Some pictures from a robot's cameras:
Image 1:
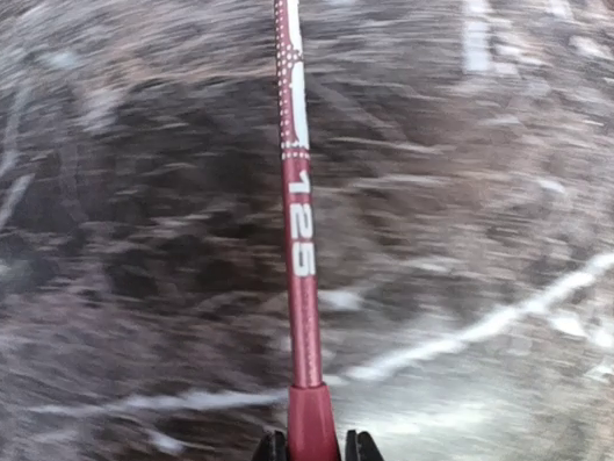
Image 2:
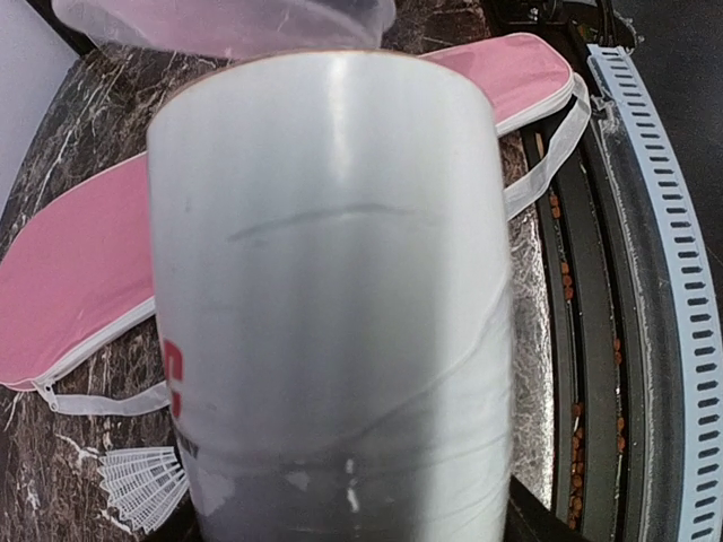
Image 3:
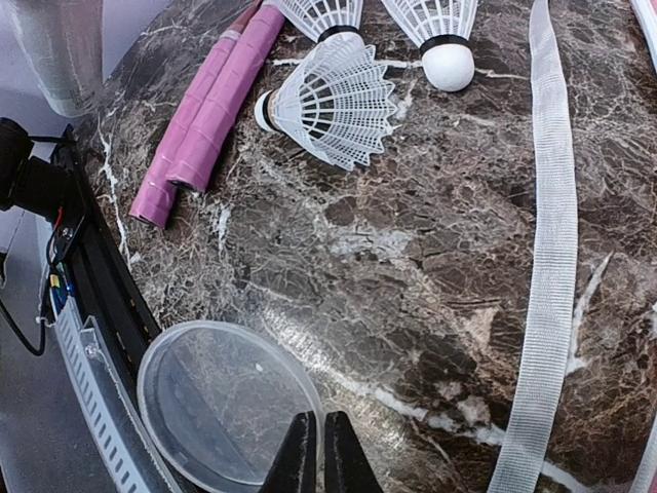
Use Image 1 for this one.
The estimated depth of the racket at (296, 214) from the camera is 8.7 cm.
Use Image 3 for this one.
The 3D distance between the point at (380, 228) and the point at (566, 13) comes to 17.6 cm.
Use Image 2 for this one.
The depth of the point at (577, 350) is 20.1 cm.
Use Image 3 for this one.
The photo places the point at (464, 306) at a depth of 13.4 cm.
